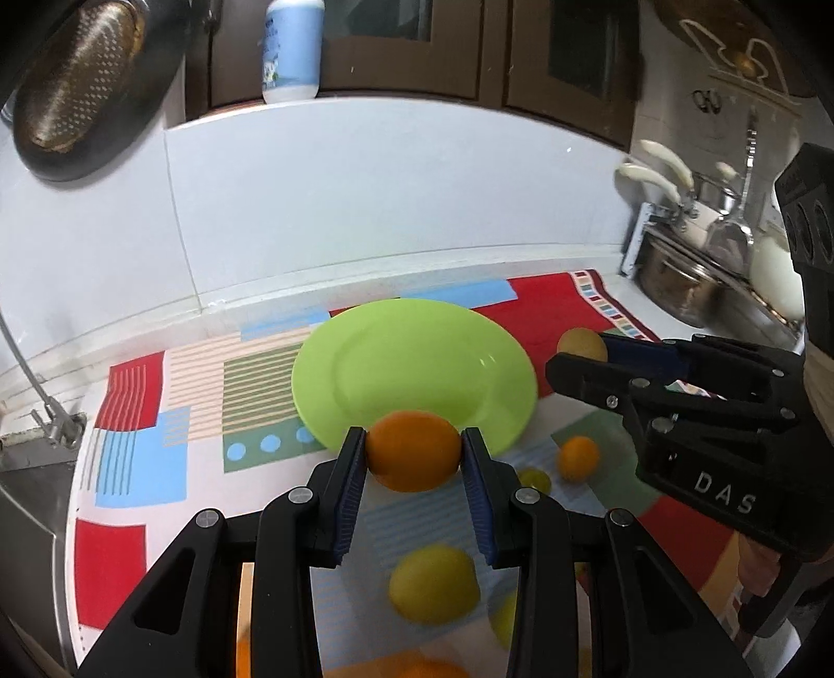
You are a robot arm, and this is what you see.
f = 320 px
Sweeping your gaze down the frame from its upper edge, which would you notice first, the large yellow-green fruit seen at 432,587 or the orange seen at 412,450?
the orange

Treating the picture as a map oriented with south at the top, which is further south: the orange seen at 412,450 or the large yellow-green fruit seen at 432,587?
the orange

